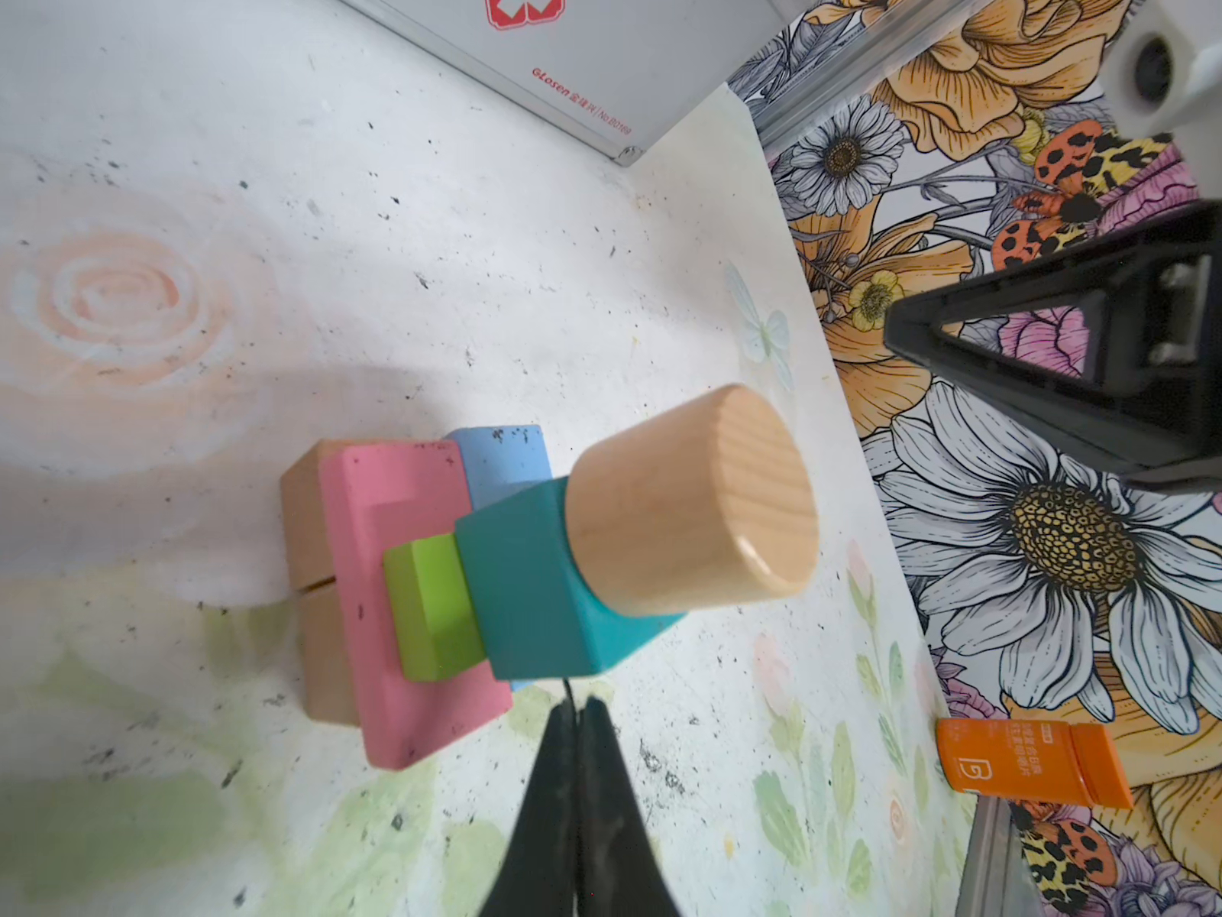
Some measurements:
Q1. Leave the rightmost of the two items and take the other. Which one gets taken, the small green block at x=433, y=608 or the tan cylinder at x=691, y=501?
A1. The small green block.

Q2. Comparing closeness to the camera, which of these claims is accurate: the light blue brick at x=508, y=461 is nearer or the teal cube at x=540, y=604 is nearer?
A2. The teal cube is nearer.

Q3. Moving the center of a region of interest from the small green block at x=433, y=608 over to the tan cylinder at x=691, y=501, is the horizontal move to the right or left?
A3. Right.

